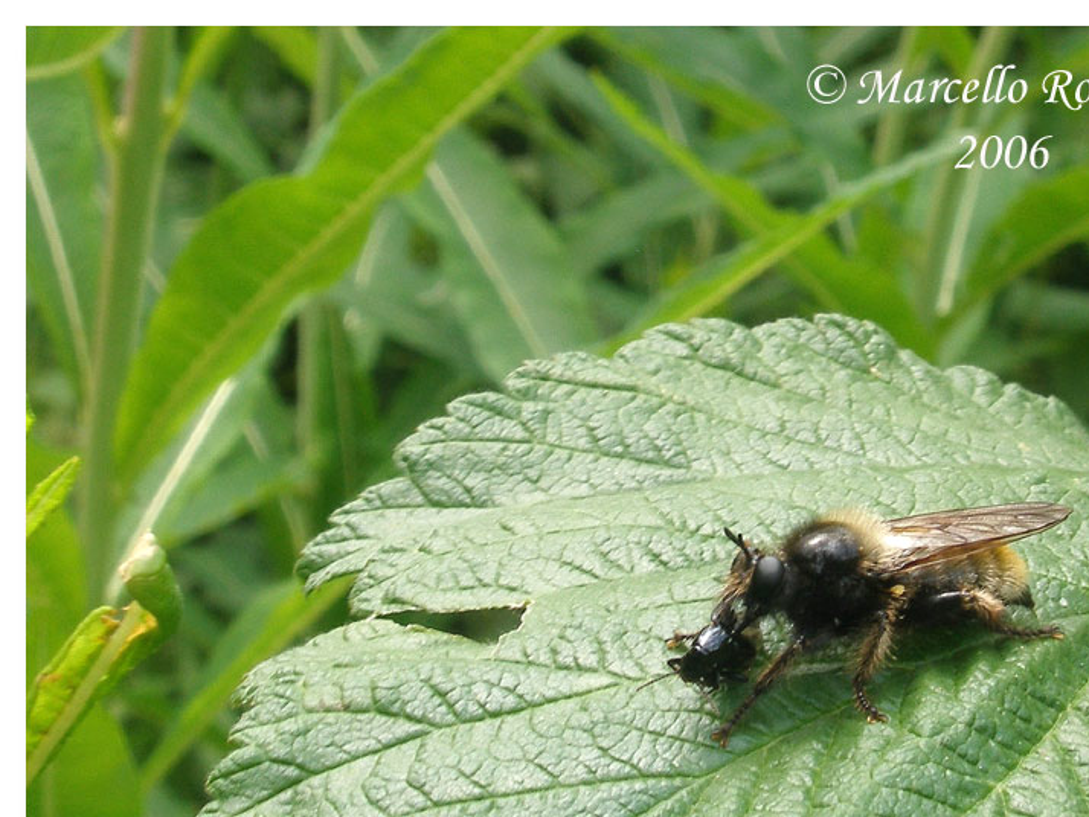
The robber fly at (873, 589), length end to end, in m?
about 0.023 metres

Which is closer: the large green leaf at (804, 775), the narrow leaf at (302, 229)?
the large green leaf

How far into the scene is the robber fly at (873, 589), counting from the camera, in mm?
about 110 millimetres

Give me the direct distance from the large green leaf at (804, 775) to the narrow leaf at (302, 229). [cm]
about 6.8 centimetres

